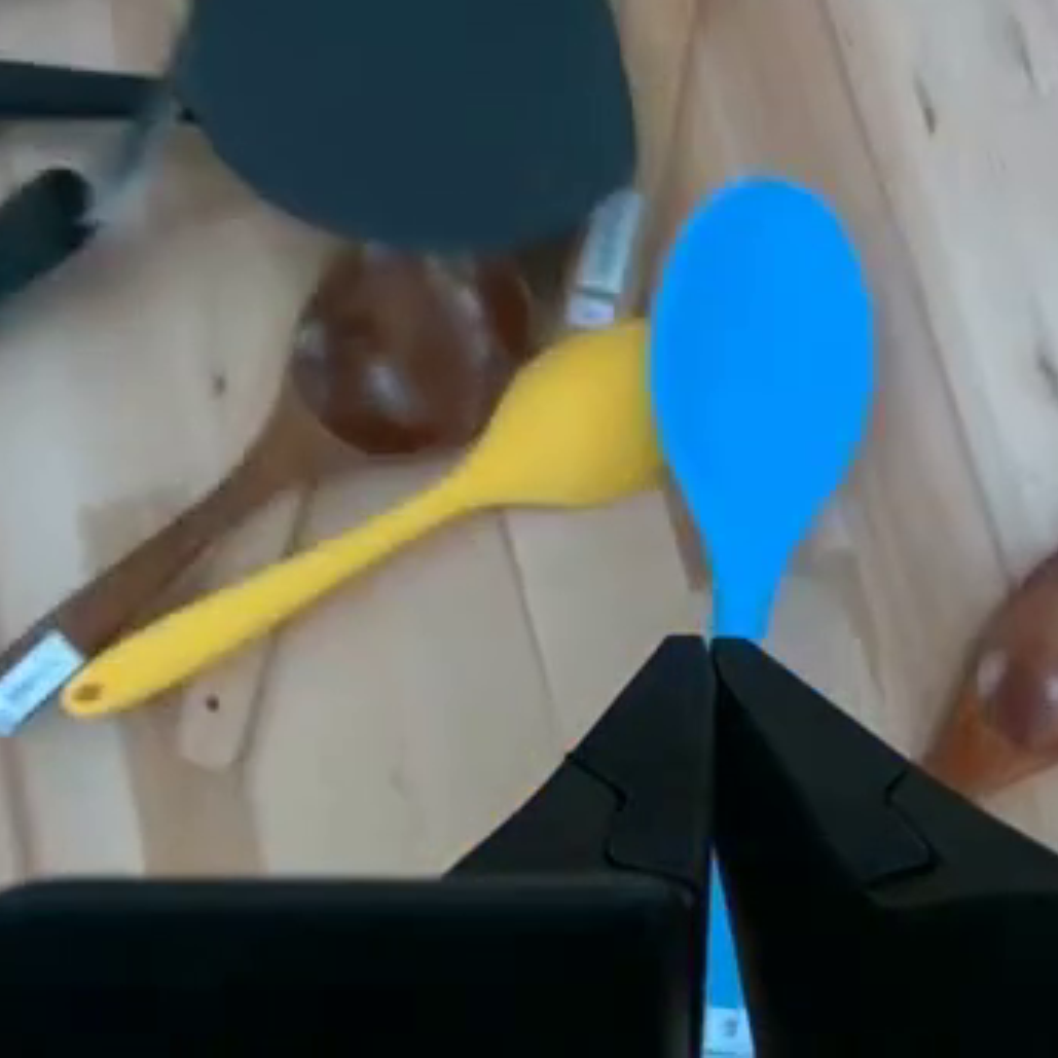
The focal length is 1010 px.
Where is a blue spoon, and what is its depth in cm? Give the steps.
Position in the image: (760, 328)
Edges: (753, 180), (771, 611)
Span in the image = sqrt((771 - 753)^2 + (611 - 180)^2) = 431 px
Real span ≈ 10.6 cm
Depth = focal length * real span / span in the image = 1010 * 10.6 / 431 = 24.8 cm
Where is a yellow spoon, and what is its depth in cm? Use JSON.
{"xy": [569, 454], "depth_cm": 26.6}
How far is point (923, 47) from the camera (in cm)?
26.3
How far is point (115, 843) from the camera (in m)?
0.294
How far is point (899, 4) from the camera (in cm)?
26.6
